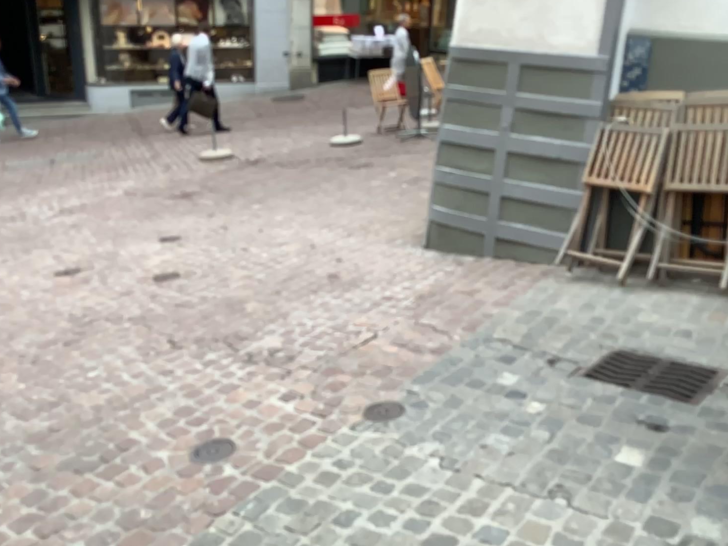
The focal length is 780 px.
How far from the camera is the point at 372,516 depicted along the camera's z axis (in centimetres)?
252

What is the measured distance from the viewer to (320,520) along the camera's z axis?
8.29ft

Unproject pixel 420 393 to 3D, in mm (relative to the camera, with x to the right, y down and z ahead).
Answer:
(240, 511, 3337)

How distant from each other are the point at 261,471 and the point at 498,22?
131 inches

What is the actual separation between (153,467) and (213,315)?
5.43 feet

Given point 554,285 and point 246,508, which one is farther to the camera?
point 554,285

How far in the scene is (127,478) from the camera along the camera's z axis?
9.46 ft

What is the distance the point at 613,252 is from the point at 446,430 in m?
2.02

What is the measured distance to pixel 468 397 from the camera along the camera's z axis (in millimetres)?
3263

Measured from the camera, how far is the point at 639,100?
4381 millimetres

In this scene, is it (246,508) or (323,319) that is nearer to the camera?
(246,508)

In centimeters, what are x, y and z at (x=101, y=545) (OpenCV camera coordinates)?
(-84, 87, 250)

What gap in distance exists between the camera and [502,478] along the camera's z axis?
2663 millimetres

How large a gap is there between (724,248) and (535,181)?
3.77 ft

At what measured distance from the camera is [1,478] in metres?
2.96

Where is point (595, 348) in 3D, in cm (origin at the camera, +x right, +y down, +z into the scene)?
(107, 35, 365)

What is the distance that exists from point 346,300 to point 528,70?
1.79 meters

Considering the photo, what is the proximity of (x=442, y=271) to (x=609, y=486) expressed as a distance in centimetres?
250

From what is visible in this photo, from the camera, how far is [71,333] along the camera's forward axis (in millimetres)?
4447

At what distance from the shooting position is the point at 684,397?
312 cm
